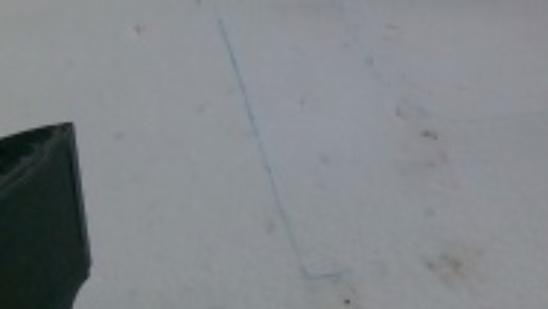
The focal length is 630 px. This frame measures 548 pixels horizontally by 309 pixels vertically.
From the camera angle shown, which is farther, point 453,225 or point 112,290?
point 453,225

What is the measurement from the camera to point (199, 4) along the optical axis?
0.907 ft

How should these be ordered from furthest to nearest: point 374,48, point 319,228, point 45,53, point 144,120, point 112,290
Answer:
point 374,48 > point 45,53 > point 144,120 > point 319,228 > point 112,290

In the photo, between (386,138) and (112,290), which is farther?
(386,138)

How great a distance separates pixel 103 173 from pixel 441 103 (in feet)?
0.421

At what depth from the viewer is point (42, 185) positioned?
0.078 meters

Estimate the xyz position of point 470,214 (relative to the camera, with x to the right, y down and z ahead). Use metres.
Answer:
(0.064, 0.019, 0.202)

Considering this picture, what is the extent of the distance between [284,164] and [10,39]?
0.119 metres

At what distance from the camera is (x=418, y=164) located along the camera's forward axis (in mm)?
216

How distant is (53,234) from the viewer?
0.264 feet

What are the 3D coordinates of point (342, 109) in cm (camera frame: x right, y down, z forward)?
(2.6, -1.7, 23.4)

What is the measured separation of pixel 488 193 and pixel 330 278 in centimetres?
6.7

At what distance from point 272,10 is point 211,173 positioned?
4.13 inches

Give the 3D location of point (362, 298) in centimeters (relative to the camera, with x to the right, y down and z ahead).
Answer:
(2.5, 4.0, 17.6)

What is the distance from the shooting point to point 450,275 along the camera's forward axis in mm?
184

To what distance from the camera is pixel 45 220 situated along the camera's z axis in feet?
0.256

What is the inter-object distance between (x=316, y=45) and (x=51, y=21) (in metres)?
0.107

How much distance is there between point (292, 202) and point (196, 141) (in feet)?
0.134

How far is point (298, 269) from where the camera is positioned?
181mm

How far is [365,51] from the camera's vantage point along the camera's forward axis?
263 millimetres

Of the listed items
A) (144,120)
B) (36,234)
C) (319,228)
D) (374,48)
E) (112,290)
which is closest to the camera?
(36,234)

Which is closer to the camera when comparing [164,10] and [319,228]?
[319,228]

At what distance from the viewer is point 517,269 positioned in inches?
7.39
